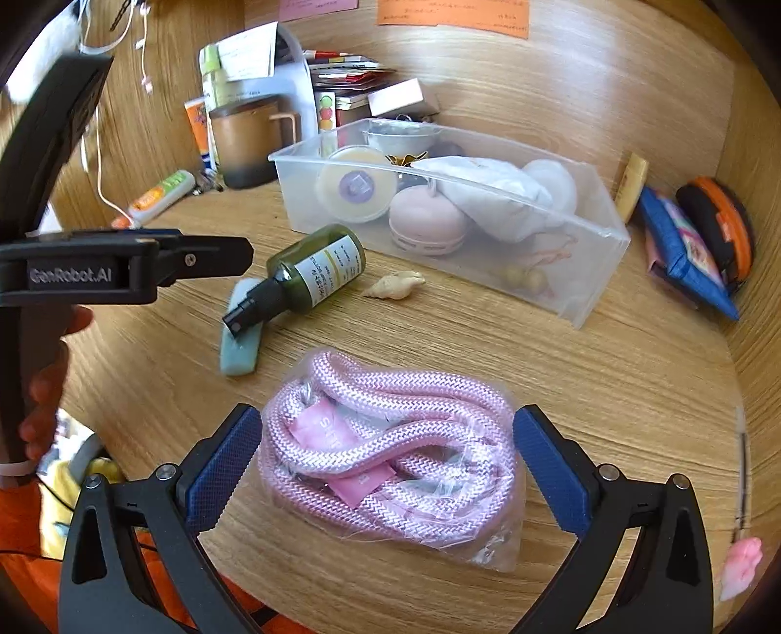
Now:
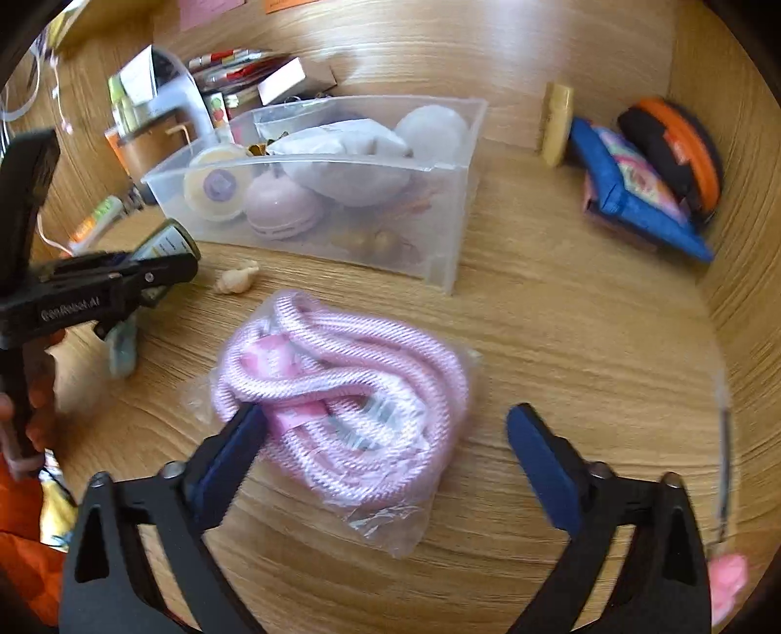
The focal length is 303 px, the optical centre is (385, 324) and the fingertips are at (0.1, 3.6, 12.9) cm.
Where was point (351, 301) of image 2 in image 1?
[507, 324]
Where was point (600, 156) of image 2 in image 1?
[668, 228]
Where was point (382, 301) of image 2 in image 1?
[531, 328]
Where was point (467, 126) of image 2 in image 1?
[577, 186]
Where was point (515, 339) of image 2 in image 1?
[623, 368]
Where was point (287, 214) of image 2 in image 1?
[441, 233]
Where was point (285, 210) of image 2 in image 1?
[439, 229]
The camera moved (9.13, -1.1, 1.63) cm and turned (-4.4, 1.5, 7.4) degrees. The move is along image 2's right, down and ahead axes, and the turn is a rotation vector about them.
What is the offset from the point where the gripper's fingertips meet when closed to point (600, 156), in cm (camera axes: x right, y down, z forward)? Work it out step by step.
In image 1: (668, 228)
Lens distortion: too large to triangulate
Depth ≈ 17.4 cm
Right of the camera ≈ 17.9 cm
Down from the camera ≈ -13.9 cm
Offset = (right, down, depth) - fingertips = (17.9, -13.9, 17.4) - (0.1, 3.6, 12.9) = (17.8, -17.5, 4.5) cm
Between the fingers? no
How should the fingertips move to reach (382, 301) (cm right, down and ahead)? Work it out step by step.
In image 1: (531, 328)
Lens distortion: too large to triangulate
Depth ≈ 16.7 cm
Right of the camera = (x - centre x) · depth / focal length = (382 - 385) · 16.7 / 303 = -0.2 cm
Down from the camera = (y - centre y) · depth / focal length = (301 - 324) · 16.7 / 303 = -1.3 cm
Offset = (right, down, depth) - fingertips = (-0.2, -1.3, 16.7) - (0.1, 3.6, 12.9) = (-0.3, -4.9, 3.8) cm
Between the fingers? no
